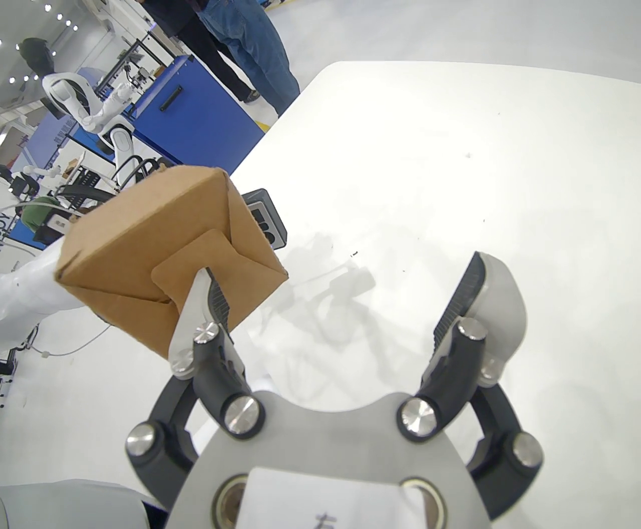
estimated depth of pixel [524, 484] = 2 in
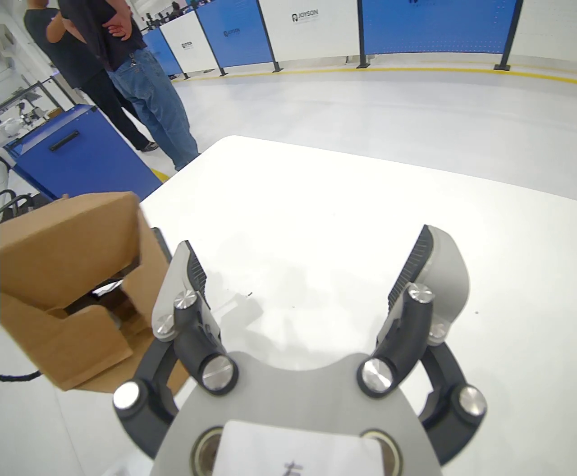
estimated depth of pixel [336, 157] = 21 in
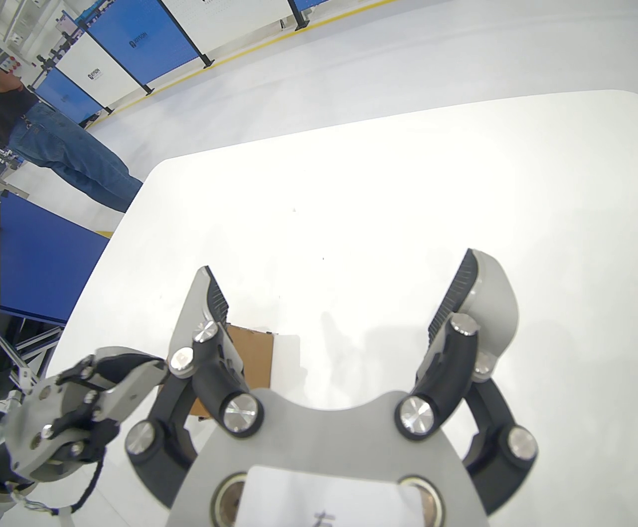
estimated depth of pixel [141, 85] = 137 in
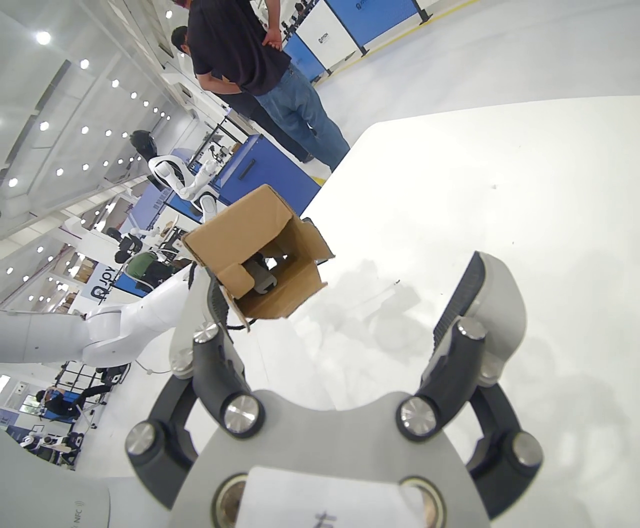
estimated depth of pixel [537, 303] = 10 in
